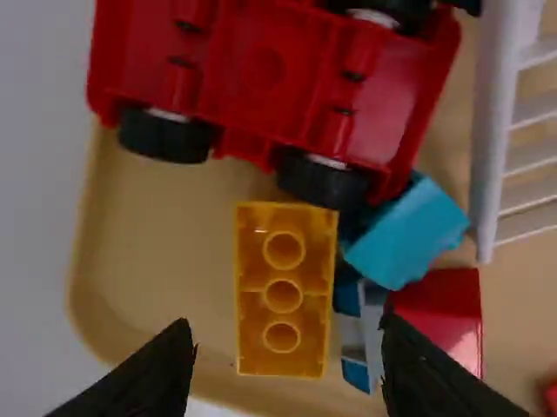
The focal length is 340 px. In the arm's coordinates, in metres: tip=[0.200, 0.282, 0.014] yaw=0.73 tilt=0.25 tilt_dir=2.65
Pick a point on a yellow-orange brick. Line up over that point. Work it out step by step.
Yellow-orange brick: pixel (283, 289)
Going straight down, the gripper lands at: (292, 301)
Offset right in the picture ≈ -0.003 m
Offset up in the picture ≈ 0.003 m
Picture right, in the arm's axes = (cos(yaw), sin(yaw)) = (cos(0.73), sin(0.73)) = (0.745, 0.667)
Picture up, in the arm's axes = (-sin(yaw), cos(yaw)) = (-0.667, 0.745)
Move = offset right * picture right + offset up * picture up = -0.003 * (0.745, 0.667) + 0.003 * (-0.667, 0.745) = (-0.004, 0.000) m
Target = tip + move = (0.200, 0.282) + (-0.004, 0.000) = (0.196, 0.282) m
Length of the move = sqrt((-0.004)^2 + 0.000^2) = 0.004 m
Lined up before the move (within 0.02 m)? 0.004 < 0.02, so yes
